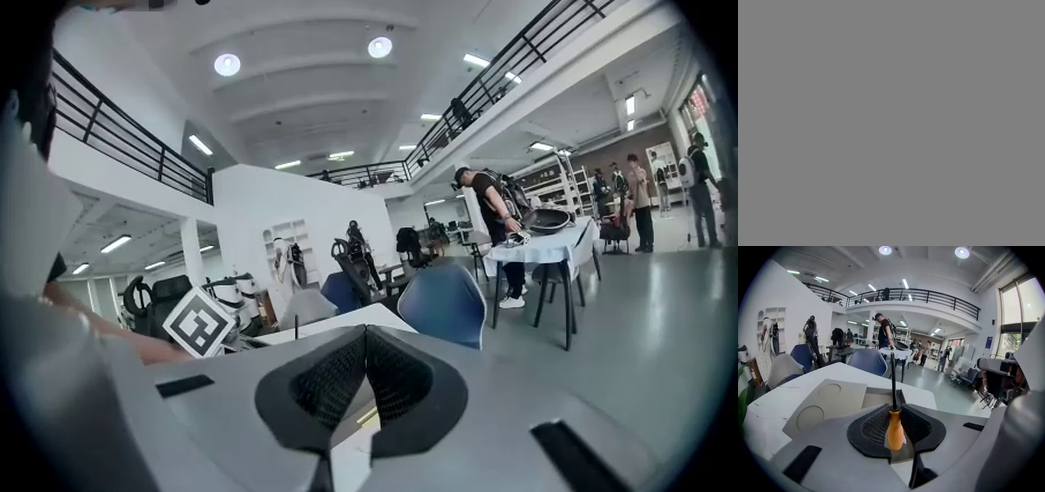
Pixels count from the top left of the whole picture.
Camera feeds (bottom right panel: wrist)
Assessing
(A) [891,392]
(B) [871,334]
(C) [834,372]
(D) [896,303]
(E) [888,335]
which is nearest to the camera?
(A) [891,392]

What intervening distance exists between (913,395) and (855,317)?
639.7cm

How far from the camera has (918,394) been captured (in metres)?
0.331

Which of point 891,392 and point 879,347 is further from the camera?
point 879,347

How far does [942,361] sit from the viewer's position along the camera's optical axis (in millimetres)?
3831

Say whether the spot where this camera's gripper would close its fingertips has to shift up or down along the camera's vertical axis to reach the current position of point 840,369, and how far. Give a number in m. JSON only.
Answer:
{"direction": "up", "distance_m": 0.049}

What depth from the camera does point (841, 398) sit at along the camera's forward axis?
0.183 metres

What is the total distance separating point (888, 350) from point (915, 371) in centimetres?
179.9

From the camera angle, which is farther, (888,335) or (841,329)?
(841,329)

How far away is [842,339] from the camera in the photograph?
2285 mm

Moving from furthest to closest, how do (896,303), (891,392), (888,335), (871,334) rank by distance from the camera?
(871,334) > (896,303) > (888,335) > (891,392)

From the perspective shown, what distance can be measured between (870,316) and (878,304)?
2.343 ft

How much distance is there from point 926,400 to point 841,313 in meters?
5.797

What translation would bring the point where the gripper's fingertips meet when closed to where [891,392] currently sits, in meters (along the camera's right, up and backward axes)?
(-0.015, -0.042, -0.176)

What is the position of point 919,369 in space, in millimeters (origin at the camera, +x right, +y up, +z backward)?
(1210, -28, -3152)

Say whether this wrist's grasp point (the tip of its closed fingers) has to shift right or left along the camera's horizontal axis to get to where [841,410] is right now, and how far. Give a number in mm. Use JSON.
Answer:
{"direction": "left", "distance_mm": 142}

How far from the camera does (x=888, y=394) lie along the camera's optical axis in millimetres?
286

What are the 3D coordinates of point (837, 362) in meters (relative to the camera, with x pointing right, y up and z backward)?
(-0.435, 0.048, -0.495)

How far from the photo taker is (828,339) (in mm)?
2224

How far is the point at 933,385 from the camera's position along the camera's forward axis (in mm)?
2099

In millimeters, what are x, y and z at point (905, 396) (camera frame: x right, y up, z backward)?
(56, -121, -313)

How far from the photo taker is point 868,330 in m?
3.424

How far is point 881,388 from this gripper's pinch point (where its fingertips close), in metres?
0.176

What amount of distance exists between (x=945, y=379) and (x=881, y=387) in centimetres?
337.9

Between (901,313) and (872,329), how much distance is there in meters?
1.636

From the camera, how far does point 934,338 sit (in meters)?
4.590

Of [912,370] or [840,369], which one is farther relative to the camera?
[912,370]
